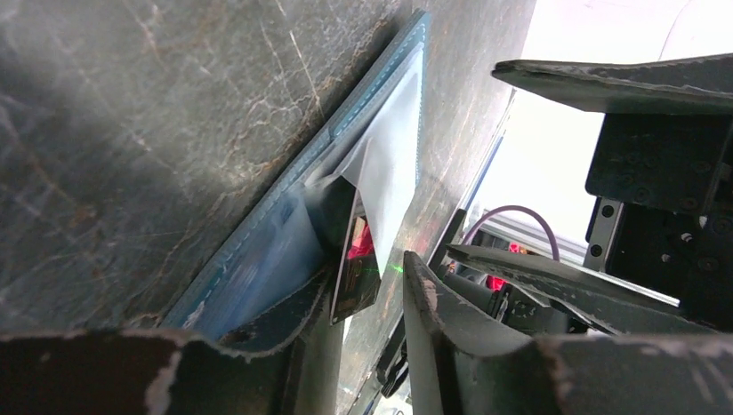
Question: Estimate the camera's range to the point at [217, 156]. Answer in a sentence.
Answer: From the viewpoint of this photo, the point at [217, 156] is 7.7 centimetres away.

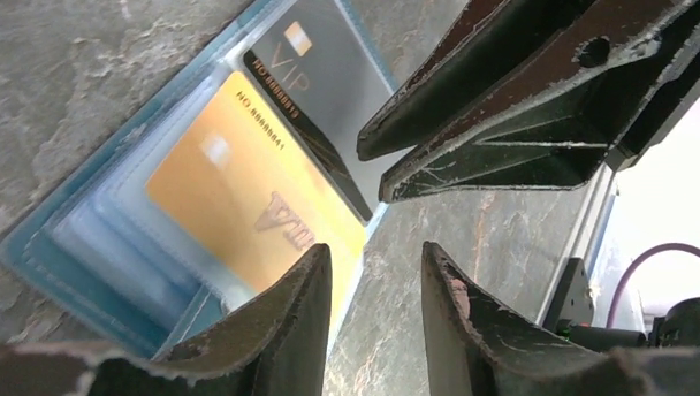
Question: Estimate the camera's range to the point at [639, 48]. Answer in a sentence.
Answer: From the viewpoint of this photo, the point at [639, 48] is 13.1 centimetres away.

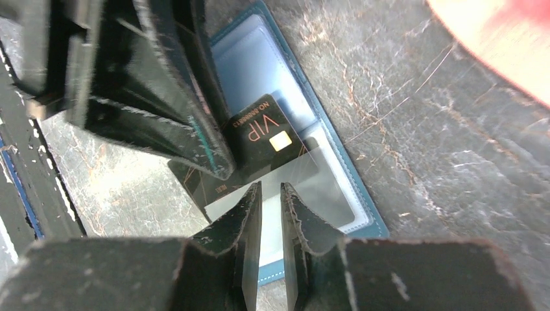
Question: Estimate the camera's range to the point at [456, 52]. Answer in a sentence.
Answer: From the viewpoint of this photo, the point at [456, 52] is 13.6 centimetres away.

